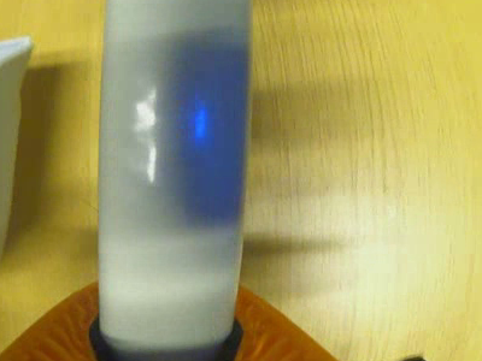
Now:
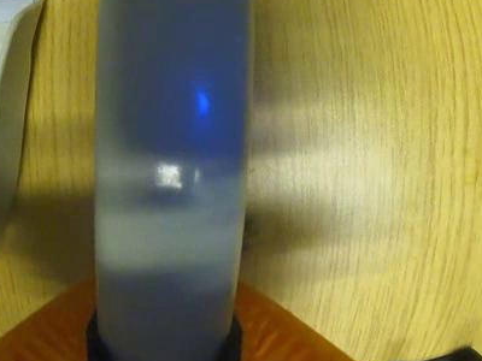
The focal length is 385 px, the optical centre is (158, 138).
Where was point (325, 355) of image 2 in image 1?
on the gripper
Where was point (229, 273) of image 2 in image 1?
on the gripper
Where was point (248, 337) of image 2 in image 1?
on the gripper
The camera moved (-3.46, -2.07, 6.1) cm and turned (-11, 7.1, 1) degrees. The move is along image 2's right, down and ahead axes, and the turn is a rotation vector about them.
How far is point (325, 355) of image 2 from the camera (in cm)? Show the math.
Match in image 1: it moves with the camera, so can't triangulate
Depth by eye ≈ 8.0 cm
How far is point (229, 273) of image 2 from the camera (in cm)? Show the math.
Match in image 1: it moves with the camera, so can't triangulate
Depth by eye ≈ 8.8 cm
